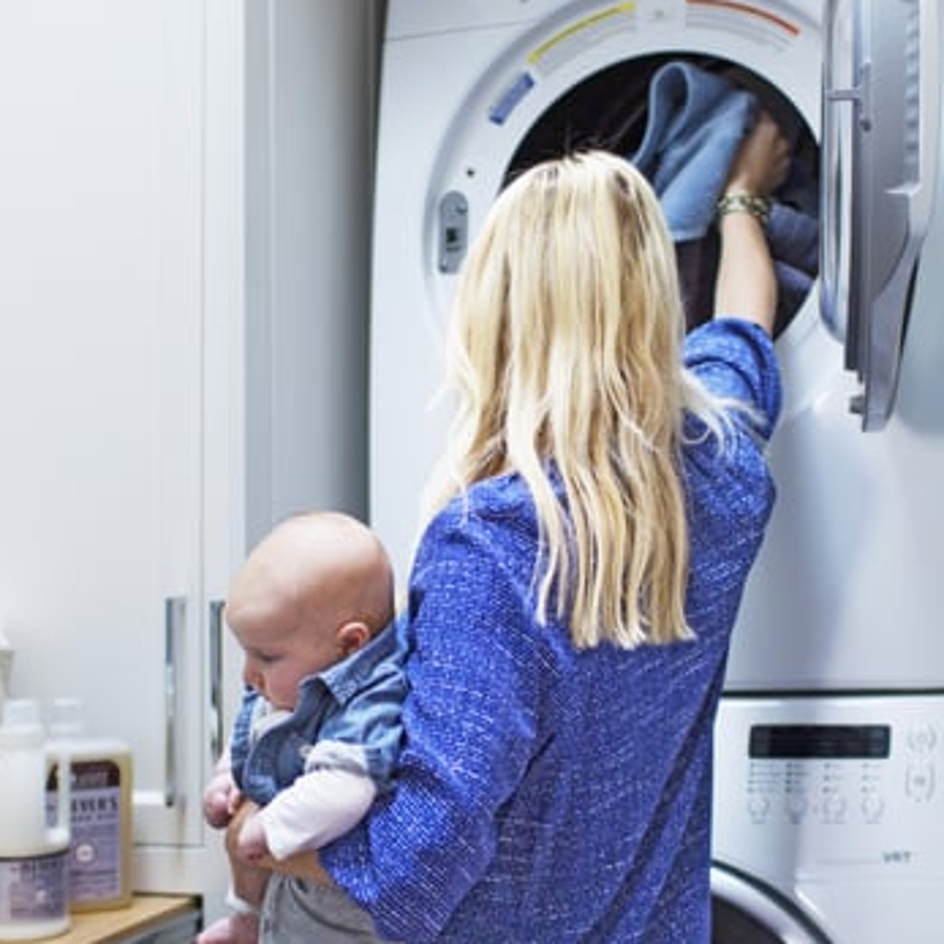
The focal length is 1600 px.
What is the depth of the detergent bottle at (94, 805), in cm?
177.7
